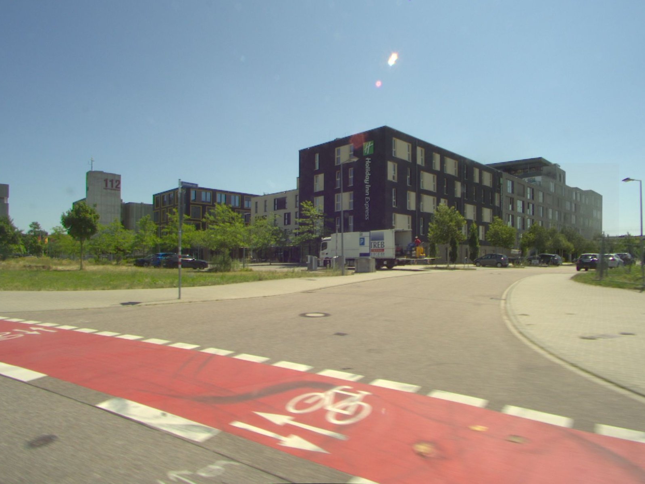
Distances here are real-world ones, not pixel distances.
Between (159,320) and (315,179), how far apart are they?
49.3m

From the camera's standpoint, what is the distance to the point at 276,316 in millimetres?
9221

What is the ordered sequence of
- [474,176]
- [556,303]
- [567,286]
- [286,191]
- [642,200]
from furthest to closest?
[286,191] → [474,176] → [642,200] → [567,286] → [556,303]

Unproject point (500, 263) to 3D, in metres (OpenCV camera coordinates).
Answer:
(19.34, 2.27, 43.35)

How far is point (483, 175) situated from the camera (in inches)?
2670

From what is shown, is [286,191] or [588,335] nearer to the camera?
[588,335]

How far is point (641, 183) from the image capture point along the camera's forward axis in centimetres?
3300

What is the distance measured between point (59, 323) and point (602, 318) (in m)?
12.7

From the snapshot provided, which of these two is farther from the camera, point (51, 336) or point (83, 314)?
point (83, 314)

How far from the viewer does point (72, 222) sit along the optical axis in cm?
3371

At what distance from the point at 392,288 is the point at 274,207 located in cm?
6337

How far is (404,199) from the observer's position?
50.6 meters

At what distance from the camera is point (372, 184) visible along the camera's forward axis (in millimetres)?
49260

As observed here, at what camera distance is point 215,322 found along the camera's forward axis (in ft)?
27.7

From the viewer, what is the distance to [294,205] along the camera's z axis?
244 feet

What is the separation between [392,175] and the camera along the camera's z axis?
160ft

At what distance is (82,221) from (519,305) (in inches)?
1351

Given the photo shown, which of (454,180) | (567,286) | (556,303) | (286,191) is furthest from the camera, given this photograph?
(286,191)

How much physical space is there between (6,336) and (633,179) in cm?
4145

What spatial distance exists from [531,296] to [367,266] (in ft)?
49.3

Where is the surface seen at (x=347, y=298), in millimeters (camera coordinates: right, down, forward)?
(872, 1880, 13784)

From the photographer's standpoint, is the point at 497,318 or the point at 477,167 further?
the point at 477,167

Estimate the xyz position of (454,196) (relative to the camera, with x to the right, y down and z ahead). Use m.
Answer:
(19.94, -6.55, 60.21)
